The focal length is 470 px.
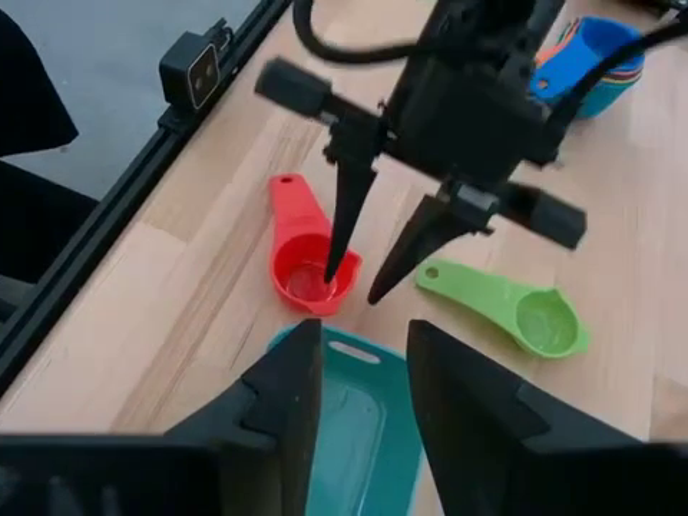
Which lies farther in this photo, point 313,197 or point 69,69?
point 69,69

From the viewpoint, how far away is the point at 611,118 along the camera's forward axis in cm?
51.1

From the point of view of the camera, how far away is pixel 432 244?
0.859ft

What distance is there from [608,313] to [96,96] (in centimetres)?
142.6

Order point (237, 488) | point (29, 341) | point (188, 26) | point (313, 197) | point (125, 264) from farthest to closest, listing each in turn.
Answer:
point (188, 26)
point (313, 197)
point (125, 264)
point (29, 341)
point (237, 488)

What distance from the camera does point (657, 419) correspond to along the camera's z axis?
0.375 meters

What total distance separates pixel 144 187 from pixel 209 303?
11.5cm

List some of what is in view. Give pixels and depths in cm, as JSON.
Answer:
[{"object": "green cup", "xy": [518, 311], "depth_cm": 37.0}, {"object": "red measuring cup", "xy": [306, 273], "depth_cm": 36.4}]

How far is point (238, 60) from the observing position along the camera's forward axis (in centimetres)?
44.8

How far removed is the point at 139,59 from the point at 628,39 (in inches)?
54.60

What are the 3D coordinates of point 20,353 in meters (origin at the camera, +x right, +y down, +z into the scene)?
(-0.220, 0.065, 0.304)

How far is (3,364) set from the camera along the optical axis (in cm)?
29.7

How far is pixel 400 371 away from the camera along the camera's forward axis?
0.302 metres

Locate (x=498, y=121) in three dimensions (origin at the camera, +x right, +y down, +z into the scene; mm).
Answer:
(61, -54, 187)

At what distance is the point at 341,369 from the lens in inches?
12.60

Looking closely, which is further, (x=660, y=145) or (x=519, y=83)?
(x=660, y=145)

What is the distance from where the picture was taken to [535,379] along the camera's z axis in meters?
0.369

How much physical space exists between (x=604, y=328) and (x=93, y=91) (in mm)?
1452
